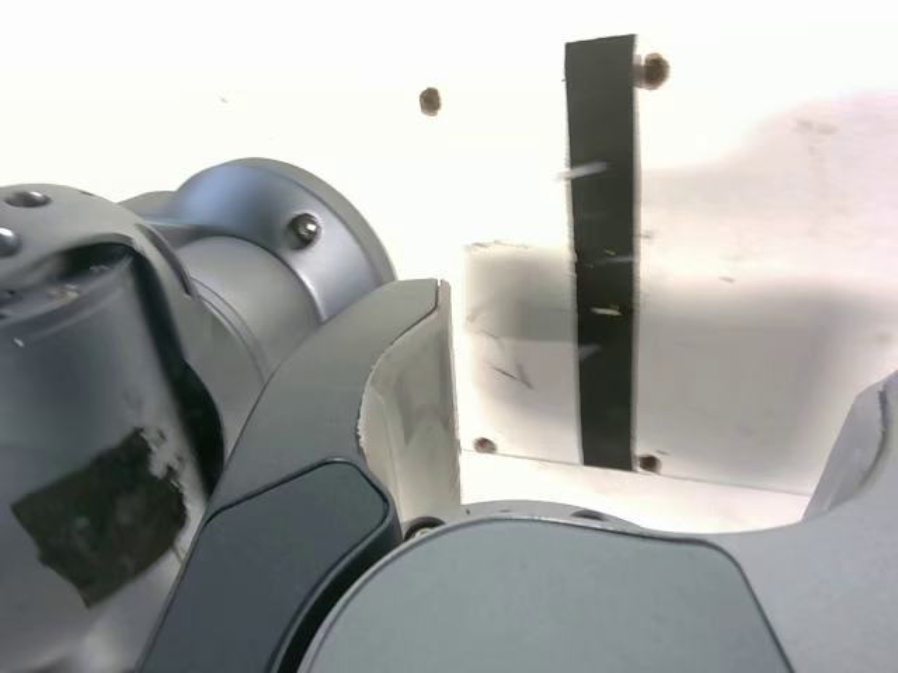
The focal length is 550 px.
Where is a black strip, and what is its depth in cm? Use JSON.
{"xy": [597, 63], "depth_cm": 15.0}
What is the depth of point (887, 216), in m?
0.144
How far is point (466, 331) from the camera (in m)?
0.207
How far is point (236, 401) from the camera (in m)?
0.163
